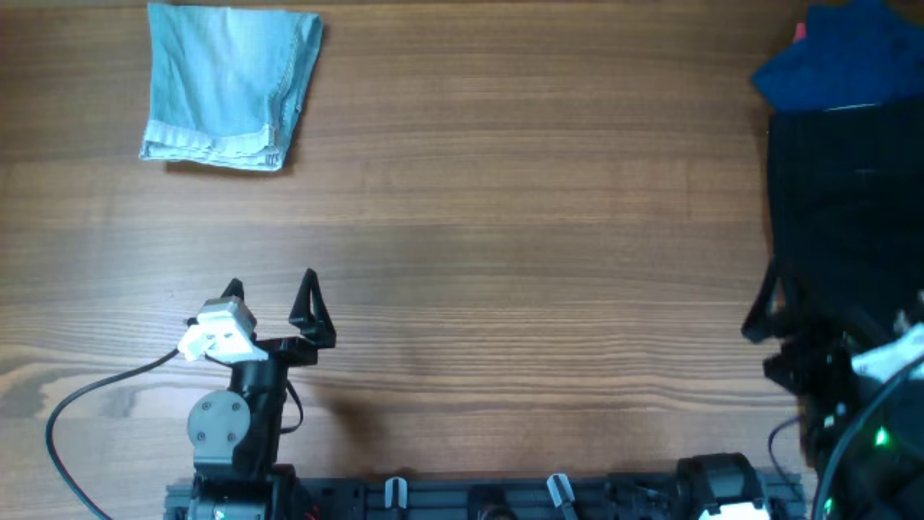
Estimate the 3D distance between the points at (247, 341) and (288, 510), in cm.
18.5
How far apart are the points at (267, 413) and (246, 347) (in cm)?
7.3
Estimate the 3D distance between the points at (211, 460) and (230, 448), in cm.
1.8
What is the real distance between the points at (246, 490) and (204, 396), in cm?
11.0
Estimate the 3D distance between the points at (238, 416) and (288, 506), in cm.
16.0
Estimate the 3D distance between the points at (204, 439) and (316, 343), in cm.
17.0
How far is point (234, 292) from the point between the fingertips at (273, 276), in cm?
5.2
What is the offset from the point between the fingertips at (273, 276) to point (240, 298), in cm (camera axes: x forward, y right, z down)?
1.5, -4.3, 2.6
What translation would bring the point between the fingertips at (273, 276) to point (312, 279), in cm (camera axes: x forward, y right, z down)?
-2.0, 4.9, 0.3
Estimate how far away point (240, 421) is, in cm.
59.1
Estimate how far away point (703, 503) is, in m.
0.673
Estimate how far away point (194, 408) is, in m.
0.596
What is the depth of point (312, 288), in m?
0.737
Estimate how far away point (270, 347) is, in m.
0.679
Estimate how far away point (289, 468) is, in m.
0.705
